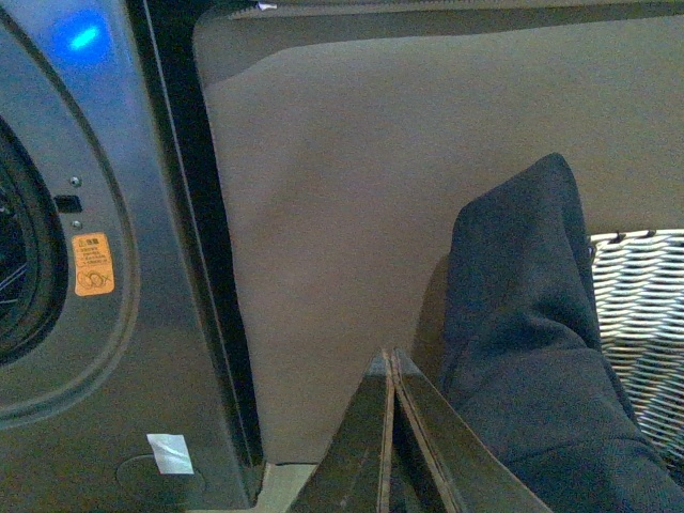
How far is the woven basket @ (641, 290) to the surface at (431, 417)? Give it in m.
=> 0.415 m.
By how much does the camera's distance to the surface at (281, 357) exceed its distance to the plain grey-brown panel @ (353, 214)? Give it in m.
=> 0.093 m.
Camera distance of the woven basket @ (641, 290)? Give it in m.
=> 0.394 m.
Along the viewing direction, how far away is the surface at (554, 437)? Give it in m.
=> 0.163 m.
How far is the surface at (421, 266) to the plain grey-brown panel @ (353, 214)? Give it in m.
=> 0.081 m.
